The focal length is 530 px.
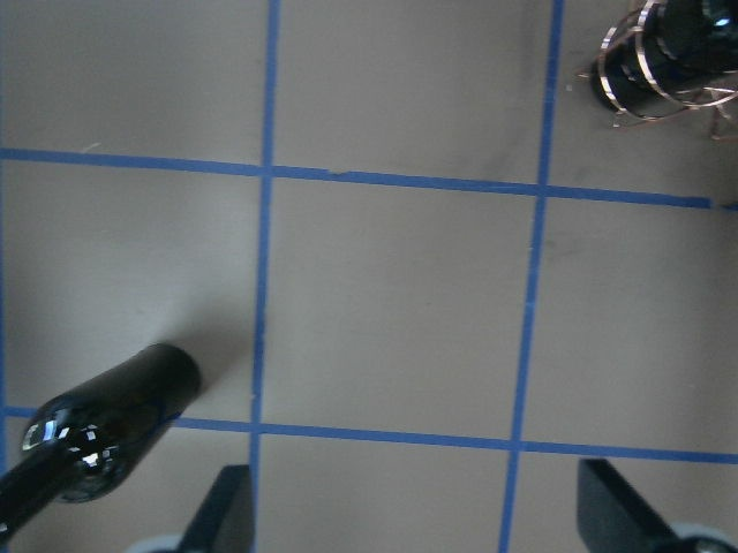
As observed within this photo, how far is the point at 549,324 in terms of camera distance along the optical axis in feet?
1.613

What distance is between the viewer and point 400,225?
1.572 feet

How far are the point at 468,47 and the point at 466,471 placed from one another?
0.388 m

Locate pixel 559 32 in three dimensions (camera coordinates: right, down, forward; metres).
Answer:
(0.159, -0.208, 0.460)

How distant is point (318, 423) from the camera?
0.502 meters

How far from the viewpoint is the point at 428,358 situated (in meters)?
0.495

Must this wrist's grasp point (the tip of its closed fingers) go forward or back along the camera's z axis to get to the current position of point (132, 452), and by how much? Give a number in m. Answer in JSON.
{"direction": "forward", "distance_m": 0.188}

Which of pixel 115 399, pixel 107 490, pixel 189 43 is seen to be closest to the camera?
pixel 107 490

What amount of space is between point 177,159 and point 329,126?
13.8cm

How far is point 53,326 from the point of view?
489 millimetres

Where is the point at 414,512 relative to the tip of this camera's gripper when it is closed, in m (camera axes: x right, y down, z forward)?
(0.027, 0.171, 0.354)

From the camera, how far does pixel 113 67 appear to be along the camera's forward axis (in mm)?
460

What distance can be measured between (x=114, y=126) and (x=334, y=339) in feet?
0.889

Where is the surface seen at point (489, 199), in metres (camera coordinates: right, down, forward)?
(0.102, -0.066, 0.477)

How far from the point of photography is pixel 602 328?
1.616 feet

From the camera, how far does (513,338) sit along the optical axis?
1.618ft

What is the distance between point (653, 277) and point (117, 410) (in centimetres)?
45.5

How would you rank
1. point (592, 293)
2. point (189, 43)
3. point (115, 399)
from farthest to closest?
point (592, 293) → point (189, 43) → point (115, 399)

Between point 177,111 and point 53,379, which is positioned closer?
point 177,111

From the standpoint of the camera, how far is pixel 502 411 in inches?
19.76

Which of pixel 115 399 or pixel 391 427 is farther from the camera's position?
pixel 391 427

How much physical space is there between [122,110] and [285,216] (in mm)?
168

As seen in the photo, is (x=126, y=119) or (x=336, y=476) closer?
(x=126, y=119)

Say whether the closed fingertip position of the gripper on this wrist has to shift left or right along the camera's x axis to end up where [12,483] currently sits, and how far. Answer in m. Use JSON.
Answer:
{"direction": "left", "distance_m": 0.202}

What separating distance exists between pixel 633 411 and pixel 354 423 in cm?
26.4

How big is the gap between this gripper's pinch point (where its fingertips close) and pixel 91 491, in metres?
0.263

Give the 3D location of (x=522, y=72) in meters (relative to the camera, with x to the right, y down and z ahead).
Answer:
(0.128, -0.175, 0.463)
